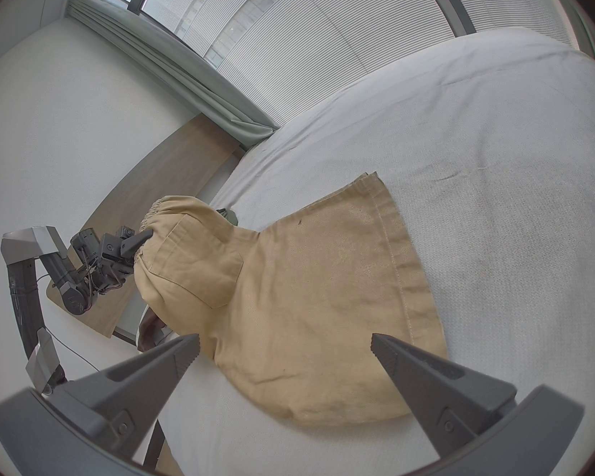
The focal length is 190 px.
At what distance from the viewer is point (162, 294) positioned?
20.1cm

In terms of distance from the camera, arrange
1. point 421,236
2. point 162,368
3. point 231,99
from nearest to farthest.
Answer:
point 162,368 → point 421,236 → point 231,99

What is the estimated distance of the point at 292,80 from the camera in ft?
3.188

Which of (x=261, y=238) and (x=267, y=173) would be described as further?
(x=267, y=173)

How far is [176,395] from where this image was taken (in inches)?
8.75

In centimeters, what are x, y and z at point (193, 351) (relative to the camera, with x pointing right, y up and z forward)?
(-5.5, -6.2, 8.1)

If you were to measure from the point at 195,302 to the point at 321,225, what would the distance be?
213 mm

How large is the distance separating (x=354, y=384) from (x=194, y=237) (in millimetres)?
281

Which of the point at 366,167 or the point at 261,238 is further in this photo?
the point at 261,238

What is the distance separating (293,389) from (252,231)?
0.279 m

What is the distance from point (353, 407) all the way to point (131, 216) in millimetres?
1115

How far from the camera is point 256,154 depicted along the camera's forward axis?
38.75 inches

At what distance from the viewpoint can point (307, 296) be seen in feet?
0.663

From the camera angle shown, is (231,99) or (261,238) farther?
(231,99)

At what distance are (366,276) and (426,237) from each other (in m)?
0.067

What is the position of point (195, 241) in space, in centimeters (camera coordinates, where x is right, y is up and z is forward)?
(-16.1, -0.5, 26.8)

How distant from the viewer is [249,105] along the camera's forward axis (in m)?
1.053

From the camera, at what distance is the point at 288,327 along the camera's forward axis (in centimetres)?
19.1

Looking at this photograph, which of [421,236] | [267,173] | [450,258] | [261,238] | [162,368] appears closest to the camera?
[162,368]

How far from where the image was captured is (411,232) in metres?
0.165

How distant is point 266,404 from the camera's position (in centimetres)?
14.2

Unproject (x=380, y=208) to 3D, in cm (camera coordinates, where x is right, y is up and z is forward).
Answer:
(9.4, 3.4, 20.0)

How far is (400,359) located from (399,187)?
0.195 metres
